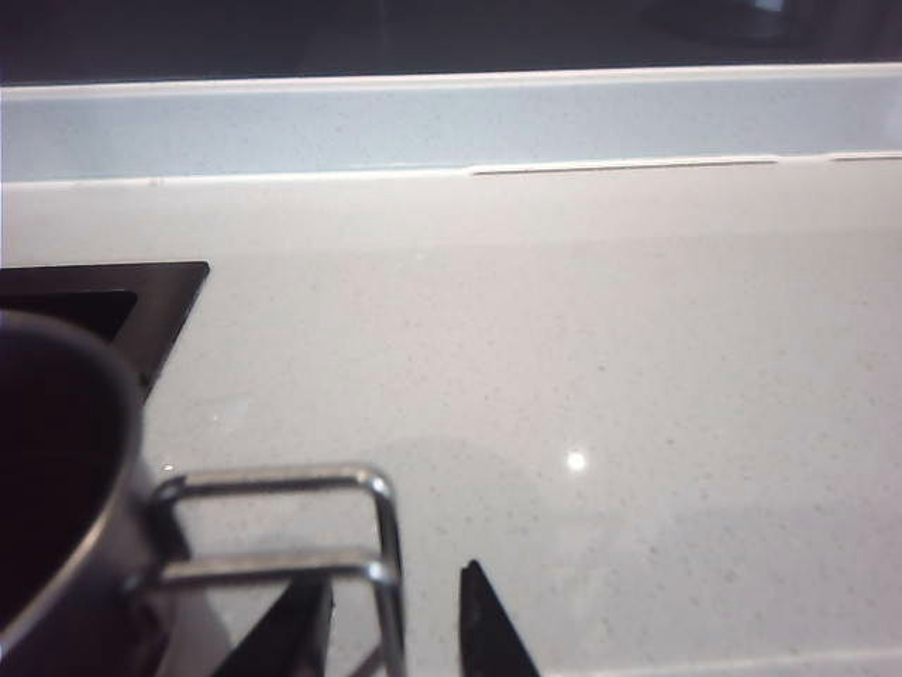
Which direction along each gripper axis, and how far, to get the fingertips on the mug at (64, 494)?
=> 6.0 cm left, 0.0 cm up, 1.7 cm forward
